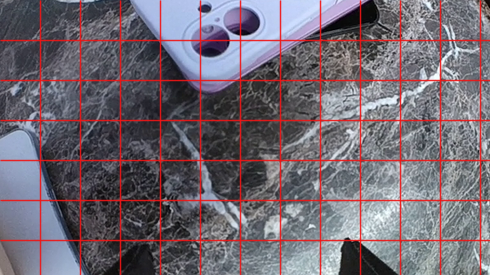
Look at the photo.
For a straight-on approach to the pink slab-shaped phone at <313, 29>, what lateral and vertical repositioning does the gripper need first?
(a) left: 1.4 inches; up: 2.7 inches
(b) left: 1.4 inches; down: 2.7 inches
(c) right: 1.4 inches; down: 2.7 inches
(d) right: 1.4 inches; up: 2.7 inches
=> (d)
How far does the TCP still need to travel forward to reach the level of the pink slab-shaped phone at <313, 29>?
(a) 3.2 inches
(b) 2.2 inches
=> (a)
